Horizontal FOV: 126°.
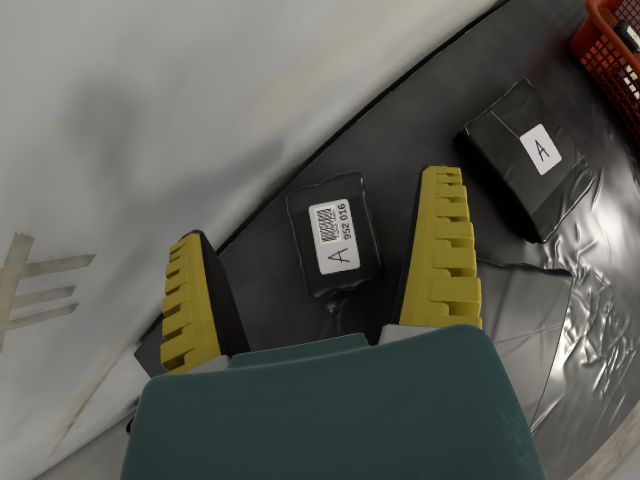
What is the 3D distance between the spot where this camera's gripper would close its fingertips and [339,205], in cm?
12.0

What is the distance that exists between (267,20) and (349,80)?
0.134m

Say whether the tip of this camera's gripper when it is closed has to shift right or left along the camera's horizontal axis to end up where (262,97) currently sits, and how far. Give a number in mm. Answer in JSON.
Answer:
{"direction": "left", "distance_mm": 34}

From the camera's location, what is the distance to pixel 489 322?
0.603 ft

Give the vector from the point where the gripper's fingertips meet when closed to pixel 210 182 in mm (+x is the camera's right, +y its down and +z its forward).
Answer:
(-80, -35, 68)

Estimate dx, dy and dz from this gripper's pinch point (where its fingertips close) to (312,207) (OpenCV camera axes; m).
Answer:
(-0.003, -0.020, 0.119)

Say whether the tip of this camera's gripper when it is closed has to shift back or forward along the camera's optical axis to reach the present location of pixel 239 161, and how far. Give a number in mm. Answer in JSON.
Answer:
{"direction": "forward", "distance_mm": 77}

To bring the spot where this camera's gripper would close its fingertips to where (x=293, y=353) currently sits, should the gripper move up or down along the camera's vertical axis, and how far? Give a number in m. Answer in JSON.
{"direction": "down", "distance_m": 0.033}

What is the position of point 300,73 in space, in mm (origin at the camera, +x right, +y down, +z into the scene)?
(-13, -114, 176)

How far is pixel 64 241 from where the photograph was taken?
11.9cm

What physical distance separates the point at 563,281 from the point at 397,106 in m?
0.245

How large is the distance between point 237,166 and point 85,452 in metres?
1.342

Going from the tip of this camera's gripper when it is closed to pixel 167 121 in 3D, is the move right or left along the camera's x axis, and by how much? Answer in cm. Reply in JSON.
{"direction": "left", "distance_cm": 7.4}

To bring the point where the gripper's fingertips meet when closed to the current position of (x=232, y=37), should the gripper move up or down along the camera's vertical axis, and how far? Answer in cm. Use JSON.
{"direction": "up", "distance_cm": 8.7}

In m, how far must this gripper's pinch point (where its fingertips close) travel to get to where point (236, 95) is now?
0.088

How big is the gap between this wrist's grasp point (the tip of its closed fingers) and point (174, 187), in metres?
0.104

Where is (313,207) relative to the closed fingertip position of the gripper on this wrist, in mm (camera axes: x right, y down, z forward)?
(-2, -20, 119)

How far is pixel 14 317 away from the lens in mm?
108

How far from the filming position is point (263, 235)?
1.026 ft

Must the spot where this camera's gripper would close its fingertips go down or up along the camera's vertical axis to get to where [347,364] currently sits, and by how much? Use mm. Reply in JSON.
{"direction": "down", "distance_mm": 31}
